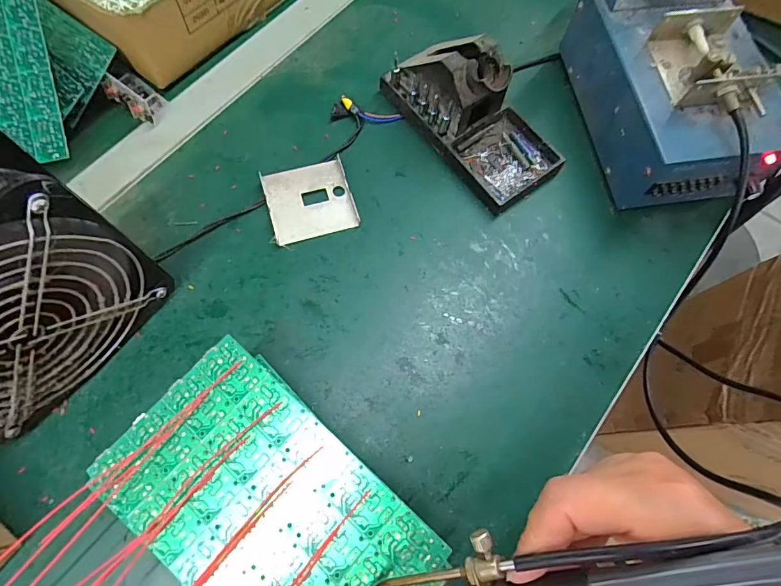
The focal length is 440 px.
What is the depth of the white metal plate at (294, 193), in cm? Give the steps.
Edges: (268, 214), (351, 193)
Actual size ≈ 7.1 cm
Apparent size = √((351 - 268)² + (214 - 193)²) = 86 px
Depth = focal length · actual size / apparent size = 440 · 7.1 / 86 = 36.3 cm
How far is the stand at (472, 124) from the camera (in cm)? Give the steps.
Edges: (425, 48), (530, 194)
Actual size ≈ 14.7 cm
Apparent size = √((530 - 425)² + (194 - 48)²) = 180 px
Depth = focal length · actual size / apparent size = 440 · 14.7 / 180 = 35.9 cm
